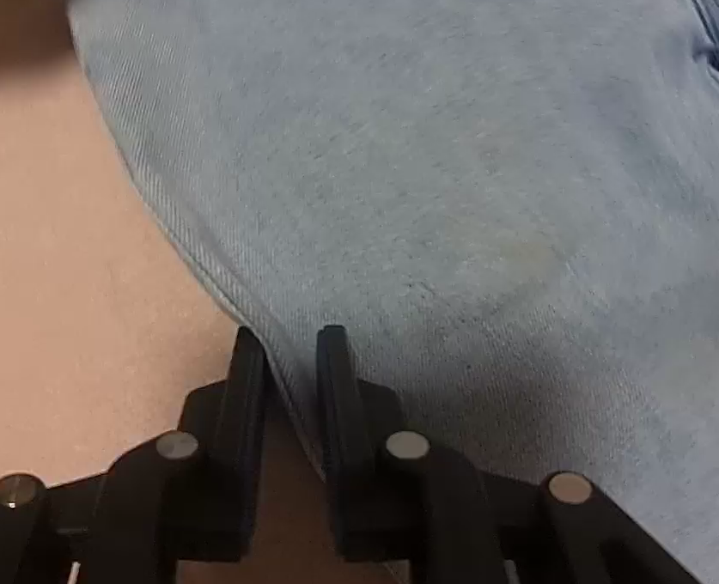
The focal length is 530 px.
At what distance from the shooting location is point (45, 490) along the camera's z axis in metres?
0.066

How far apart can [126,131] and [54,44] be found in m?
0.058

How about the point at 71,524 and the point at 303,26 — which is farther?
the point at 303,26

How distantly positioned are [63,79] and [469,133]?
0.124m

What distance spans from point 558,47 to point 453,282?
7.5cm

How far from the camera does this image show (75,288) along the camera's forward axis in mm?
115

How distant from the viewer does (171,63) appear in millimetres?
131

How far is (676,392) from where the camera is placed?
104mm

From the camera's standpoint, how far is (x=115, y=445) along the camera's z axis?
0.105 metres

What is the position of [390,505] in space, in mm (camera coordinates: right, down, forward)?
(5, 33, 74)

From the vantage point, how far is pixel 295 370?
10.9 centimetres

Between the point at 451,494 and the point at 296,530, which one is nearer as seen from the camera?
the point at 451,494

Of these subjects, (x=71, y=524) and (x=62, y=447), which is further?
(x=62, y=447)

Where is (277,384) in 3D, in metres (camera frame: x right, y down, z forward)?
(-0.017, 0.020, 0.109)

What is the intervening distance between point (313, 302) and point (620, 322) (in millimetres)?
71

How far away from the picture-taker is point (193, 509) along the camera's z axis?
69 millimetres

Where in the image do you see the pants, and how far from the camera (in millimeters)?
(466, 124), 125 millimeters

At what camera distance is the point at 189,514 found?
68 mm
